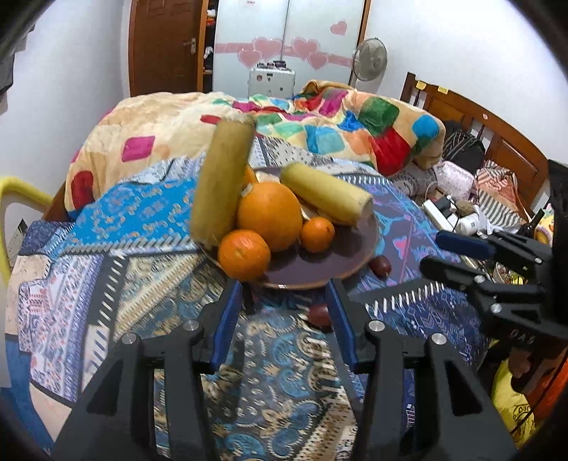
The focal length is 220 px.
(1) Is the spot at pixel [386, 309] nearer the camera than the spot at pixel [334, 103] is? True or false?
Solution: True.
(2) Find a plate and give the pixel.
Solution: [320, 270]
